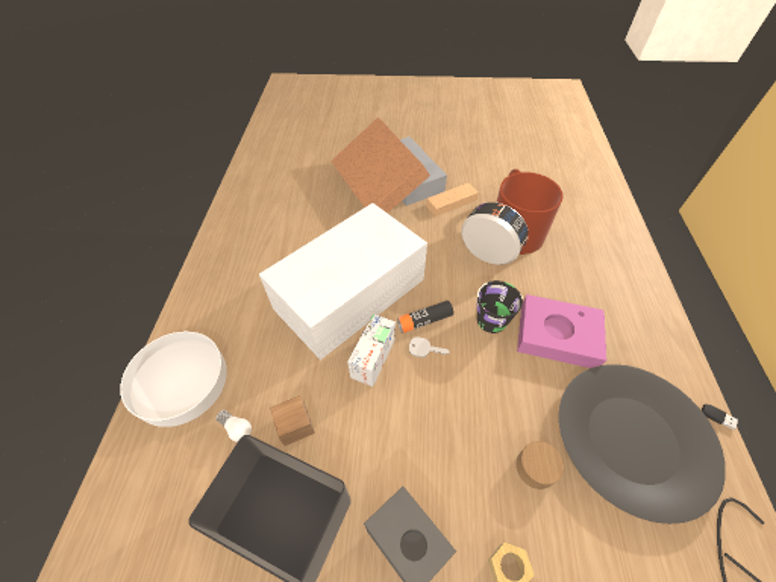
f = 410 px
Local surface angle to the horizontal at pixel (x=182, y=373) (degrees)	0
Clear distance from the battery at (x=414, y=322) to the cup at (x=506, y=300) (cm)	2.8
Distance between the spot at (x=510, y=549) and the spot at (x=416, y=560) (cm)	8.9
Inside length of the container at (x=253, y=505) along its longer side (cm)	10.4
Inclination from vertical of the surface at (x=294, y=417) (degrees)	90
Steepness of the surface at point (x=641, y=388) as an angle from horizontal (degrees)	20
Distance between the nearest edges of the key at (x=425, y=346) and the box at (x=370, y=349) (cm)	1.9
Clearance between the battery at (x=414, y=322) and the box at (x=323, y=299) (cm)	2.5
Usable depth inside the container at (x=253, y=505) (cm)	6.3
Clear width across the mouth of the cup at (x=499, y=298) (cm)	5.0
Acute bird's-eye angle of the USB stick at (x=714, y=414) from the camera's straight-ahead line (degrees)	54
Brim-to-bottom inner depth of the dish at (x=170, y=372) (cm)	1.8
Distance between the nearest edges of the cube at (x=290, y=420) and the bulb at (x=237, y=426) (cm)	2.6
